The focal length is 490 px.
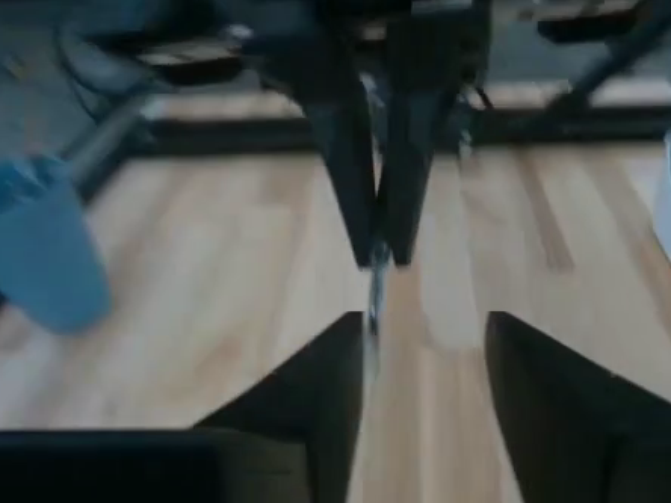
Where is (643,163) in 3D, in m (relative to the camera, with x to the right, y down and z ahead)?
(0.333, -0.095, 0.495)

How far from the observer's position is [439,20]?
13.2 cm

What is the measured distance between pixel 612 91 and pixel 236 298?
0.56 metres

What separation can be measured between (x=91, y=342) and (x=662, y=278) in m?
0.46

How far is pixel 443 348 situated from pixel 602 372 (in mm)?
285

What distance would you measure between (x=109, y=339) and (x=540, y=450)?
389 mm

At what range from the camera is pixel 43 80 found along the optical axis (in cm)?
346.4

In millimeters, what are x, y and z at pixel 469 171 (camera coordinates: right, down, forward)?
(147, -88, 525)

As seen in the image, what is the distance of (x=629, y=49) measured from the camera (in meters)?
0.47

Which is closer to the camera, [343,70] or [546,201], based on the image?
[343,70]

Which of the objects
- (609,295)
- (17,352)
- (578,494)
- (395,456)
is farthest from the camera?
(17,352)

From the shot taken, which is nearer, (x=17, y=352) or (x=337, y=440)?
(x=337, y=440)

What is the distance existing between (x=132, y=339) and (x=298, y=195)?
217 mm

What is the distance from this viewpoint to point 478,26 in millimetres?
131

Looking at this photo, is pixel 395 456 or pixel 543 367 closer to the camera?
pixel 543 367

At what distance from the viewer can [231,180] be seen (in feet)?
1.87

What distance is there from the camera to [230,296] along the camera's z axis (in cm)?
42.3

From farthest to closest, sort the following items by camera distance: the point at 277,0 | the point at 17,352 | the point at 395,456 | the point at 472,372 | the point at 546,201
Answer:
the point at 546,201 > the point at 17,352 > the point at 472,372 > the point at 395,456 > the point at 277,0

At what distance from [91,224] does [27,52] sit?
4064 mm

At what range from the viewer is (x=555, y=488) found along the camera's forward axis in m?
0.07

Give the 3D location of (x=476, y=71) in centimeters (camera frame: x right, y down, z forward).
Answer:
(4.5, -5.8, 15.2)

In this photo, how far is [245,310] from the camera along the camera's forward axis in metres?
0.41

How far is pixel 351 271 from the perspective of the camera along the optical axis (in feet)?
1.40
